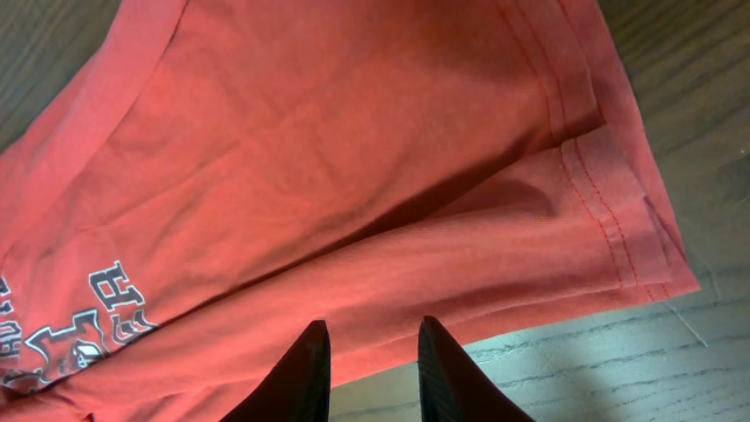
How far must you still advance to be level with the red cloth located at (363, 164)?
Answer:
Still 122 mm.
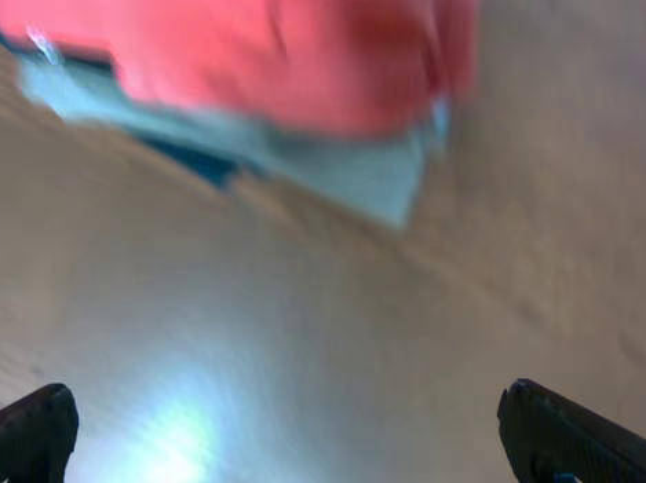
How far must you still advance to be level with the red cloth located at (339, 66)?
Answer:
Still 157 mm.
